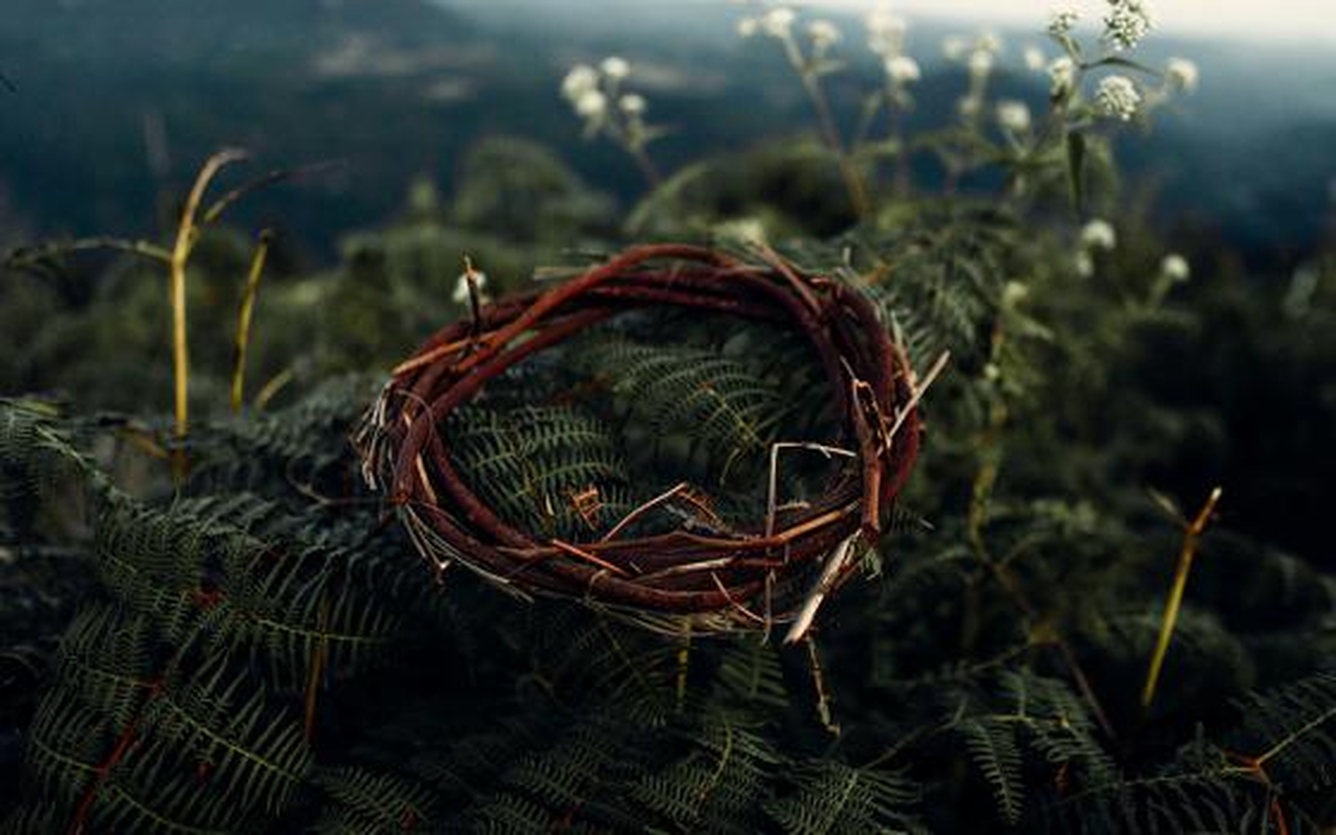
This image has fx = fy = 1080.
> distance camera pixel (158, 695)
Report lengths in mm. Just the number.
447
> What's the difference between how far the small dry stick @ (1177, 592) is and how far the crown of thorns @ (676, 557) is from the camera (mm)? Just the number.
129
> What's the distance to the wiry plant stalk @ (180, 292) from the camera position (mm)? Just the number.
620
